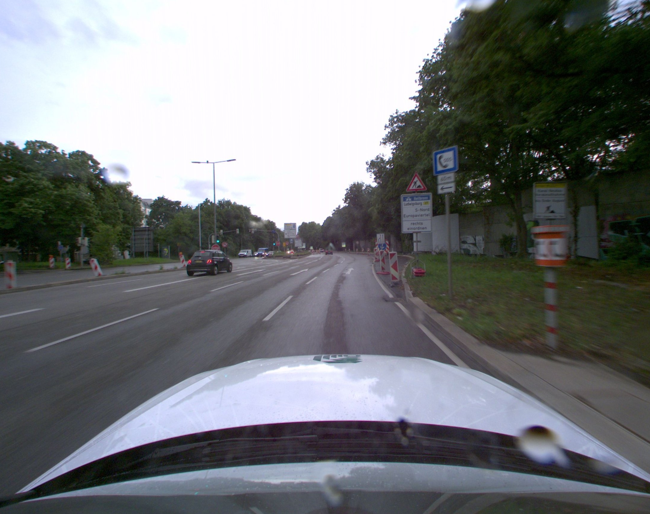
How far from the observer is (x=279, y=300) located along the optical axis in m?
8.29

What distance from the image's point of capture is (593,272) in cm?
861

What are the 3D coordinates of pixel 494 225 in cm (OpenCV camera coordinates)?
(1364, -256, 2286)

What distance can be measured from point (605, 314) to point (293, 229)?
4771cm

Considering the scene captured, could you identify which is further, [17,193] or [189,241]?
[189,241]

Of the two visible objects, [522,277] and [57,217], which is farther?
[57,217]

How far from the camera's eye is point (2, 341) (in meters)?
5.07

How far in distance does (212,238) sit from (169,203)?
21.4m

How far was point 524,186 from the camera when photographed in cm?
1807

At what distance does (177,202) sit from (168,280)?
75106 mm

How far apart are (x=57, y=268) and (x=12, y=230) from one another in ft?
34.7

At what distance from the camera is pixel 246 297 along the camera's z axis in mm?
8900

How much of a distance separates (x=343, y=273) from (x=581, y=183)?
1275 centimetres

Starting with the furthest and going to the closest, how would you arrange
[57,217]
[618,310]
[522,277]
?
[57,217] → [522,277] → [618,310]

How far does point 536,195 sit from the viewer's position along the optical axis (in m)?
12.1

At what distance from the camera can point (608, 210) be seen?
13.5 m

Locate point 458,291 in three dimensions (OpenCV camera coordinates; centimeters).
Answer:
(349, 89, 749)

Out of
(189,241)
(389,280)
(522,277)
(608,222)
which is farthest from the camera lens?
(189,241)

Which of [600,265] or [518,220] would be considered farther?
[518,220]

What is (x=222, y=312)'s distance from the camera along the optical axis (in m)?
6.90

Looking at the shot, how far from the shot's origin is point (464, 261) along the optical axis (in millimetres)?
17260

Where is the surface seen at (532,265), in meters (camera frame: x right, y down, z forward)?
(8.42, 0.33, 11.52)

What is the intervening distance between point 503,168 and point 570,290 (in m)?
9.62
